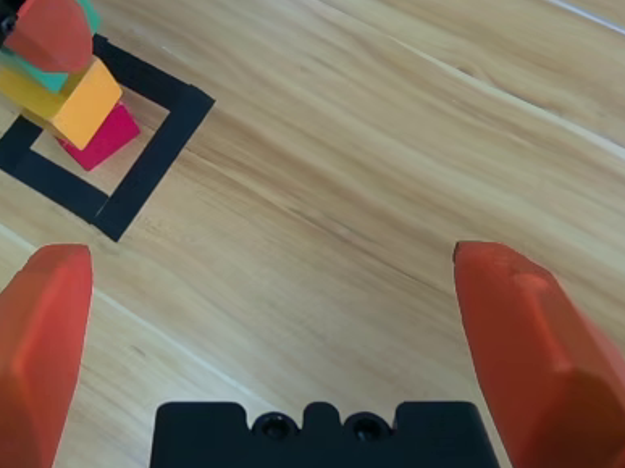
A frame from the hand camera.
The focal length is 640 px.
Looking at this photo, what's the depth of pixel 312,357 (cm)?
33.6
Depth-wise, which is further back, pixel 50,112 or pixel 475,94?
pixel 475,94
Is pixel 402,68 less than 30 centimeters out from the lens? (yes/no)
No
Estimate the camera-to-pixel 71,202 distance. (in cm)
35.8
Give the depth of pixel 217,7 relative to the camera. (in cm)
38.9
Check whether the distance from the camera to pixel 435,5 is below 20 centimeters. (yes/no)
No
